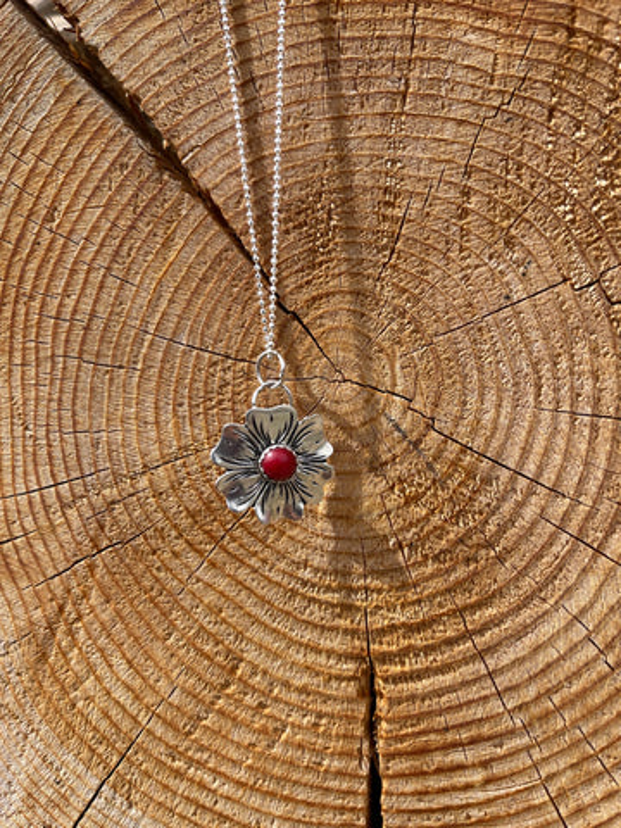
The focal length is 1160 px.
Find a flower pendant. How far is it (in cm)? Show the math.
Pixel: (273, 463)
Edges: (221, 490), (325, 437)
Size in the image = sqrt((325 - 221)^2 + (490 - 437)^2) = 117 px
Real size ≈ 2.0 cm
Distance = focal length * real size / size in the image = 1160 * 2.0 / 117 = 19.8 cm
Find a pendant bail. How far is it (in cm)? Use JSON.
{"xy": [271, 378], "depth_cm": 20.0}
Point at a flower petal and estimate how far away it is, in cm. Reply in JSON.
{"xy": [271, 425], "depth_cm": 19.5}
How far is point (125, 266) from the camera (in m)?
0.198
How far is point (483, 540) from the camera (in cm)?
19.7
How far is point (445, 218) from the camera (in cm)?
19.3
